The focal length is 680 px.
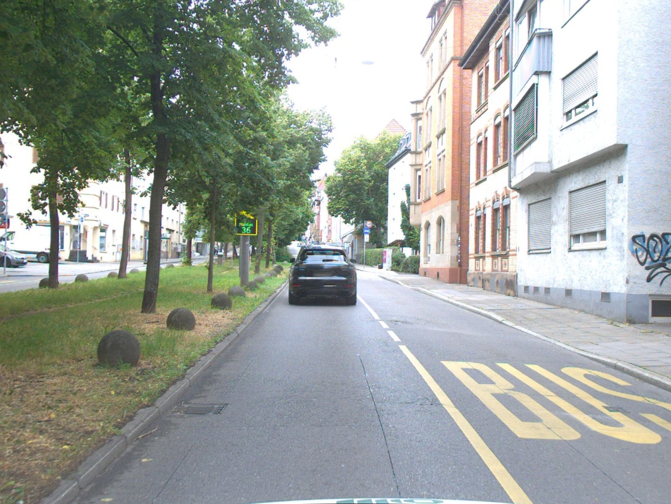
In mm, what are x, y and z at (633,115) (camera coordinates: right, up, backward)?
(6641, 2885, -14864)

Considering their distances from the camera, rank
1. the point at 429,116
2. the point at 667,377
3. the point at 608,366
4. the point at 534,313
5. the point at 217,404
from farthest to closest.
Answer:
the point at 429,116
the point at 534,313
the point at 608,366
the point at 667,377
the point at 217,404

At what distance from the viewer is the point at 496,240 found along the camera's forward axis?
26654mm

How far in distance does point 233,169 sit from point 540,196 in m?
9.54

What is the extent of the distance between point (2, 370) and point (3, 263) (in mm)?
30648

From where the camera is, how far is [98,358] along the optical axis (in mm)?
8447

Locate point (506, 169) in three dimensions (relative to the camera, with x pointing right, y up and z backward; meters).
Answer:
(6.33, 2.88, -24.82)

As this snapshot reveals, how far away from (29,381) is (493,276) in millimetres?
21365

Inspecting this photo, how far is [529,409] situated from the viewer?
6.75 m

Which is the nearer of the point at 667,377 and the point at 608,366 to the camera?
the point at 667,377

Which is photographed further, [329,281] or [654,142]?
[329,281]

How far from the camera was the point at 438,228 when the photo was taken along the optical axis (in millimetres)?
38812

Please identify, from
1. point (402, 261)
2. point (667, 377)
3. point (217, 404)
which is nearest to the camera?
point (217, 404)

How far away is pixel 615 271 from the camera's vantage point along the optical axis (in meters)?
15.6

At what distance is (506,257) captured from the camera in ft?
81.1

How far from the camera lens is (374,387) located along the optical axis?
25.4 feet

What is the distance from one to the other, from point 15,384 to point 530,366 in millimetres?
6482

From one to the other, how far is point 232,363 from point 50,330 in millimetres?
3125

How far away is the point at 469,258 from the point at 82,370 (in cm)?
2884

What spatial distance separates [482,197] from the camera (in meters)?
29.5

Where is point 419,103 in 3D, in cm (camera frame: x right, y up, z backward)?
(551, 929, -4430)

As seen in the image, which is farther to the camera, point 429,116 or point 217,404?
point 429,116

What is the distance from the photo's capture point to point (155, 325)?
12123mm
